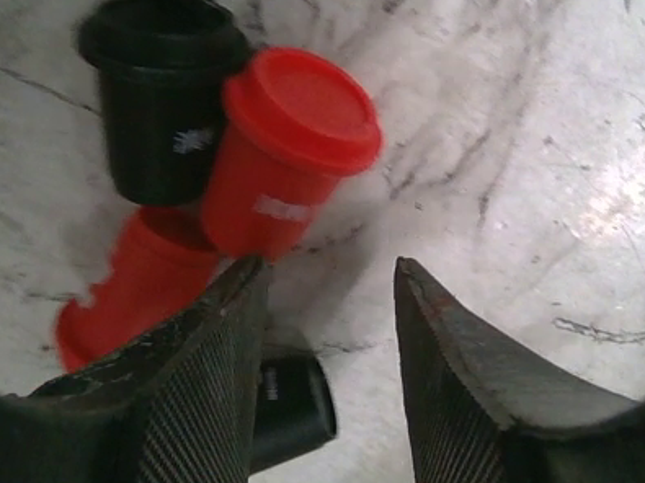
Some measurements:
the spot at <294, 219> distance from lens: 14.3 centimetres
the spot at <477, 394> ↔ the spot at <346, 23> distance: 9.9 centimetres
measured depth of the spot at <477, 394>: 7.5 centimetres
